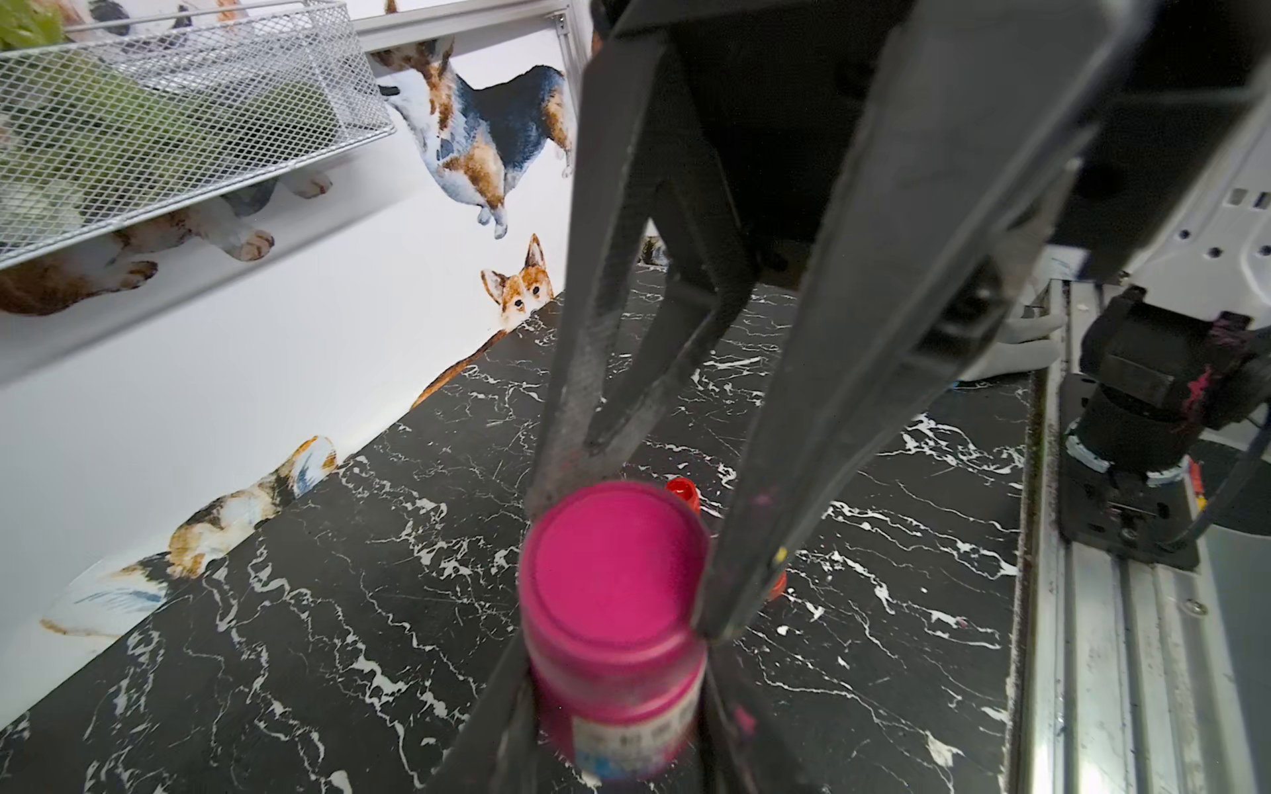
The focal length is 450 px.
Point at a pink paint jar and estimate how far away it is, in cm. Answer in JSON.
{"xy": [615, 547], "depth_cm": 7.2}
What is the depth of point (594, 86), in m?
0.081
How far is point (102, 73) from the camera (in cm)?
32.6
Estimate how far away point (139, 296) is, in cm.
45.4
